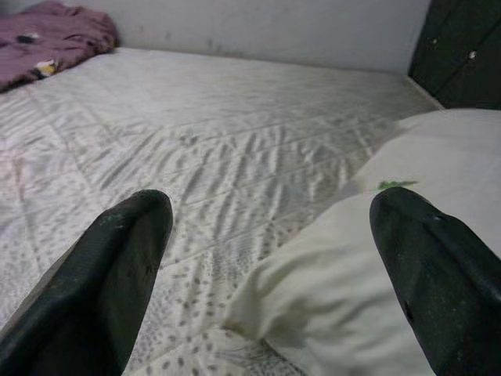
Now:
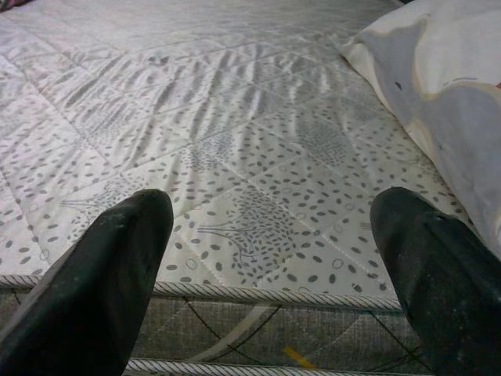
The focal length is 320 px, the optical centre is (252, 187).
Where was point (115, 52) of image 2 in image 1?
[150, 127]
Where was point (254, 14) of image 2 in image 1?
[280, 90]
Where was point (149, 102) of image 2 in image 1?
[178, 190]
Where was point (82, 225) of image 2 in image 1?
hidden
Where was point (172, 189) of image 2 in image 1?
[193, 301]
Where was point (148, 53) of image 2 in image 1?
[179, 131]
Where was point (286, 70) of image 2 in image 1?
[307, 160]
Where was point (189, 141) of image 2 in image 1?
[212, 242]
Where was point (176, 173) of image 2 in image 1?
[198, 281]
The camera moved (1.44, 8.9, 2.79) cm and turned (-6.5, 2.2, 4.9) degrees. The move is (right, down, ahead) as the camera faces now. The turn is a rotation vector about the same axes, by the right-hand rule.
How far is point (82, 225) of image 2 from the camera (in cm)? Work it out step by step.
Same point in image 1: hidden, so can't triangulate
Estimated depth ≈ 29.7 cm
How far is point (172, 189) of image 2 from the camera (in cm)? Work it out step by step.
Same point in image 1: (193, 301)
Lens distortion: small
With the camera's turn undone = (193, 301) rotated by (6.5, -2.2, -4.9) degrees = (191, 267)
Parallax in y = 267 - 189 = 78 px
Pixels from centre = 267 - 187 = 80 px
Depth = (focal length × move down - pixels from centre × move ahead) / parallax = (320 × 8.9 - 80 × 2.79) / 78 = (2848 - 223.2) / 78 = 2624.8 / 78 = 33.7 cm
